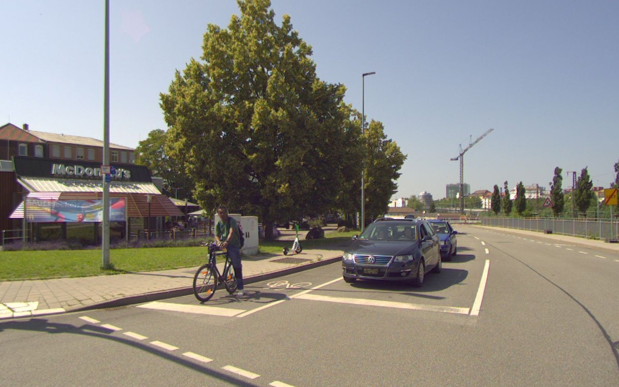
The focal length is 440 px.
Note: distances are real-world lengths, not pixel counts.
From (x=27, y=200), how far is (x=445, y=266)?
631 inches

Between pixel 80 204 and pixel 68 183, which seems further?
pixel 68 183

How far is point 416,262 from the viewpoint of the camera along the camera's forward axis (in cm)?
999

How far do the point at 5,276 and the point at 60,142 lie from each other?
2835 inches

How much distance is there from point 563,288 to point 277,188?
462 inches

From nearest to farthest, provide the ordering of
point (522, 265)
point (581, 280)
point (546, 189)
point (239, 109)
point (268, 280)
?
point (268, 280)
point (581, 280)
point (522, 265)
point (239, 109)
point (546, 189)

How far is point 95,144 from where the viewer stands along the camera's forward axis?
74880 millimetres

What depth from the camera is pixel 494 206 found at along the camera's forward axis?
72.2m

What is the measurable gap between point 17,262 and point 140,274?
348 cm

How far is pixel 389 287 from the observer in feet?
30.6

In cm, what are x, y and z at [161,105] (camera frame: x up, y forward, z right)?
(409, 2057, -711)

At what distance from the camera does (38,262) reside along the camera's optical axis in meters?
10.1

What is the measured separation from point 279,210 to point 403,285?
37.4ft

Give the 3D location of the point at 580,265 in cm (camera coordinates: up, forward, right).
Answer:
(-202, 1354, 780)

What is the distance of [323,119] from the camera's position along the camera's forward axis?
20.7 meters

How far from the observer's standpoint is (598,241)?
2374cm

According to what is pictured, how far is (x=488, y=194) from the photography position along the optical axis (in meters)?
72.0

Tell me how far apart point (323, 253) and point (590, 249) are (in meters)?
12.7

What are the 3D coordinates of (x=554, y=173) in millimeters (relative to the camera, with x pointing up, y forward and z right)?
(1867, 44660, 23230)

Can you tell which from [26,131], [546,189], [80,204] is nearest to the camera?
[80,204]

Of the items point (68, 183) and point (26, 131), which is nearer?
point (68, 183)

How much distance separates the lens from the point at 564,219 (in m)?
35.5

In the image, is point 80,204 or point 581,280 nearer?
point 581,280
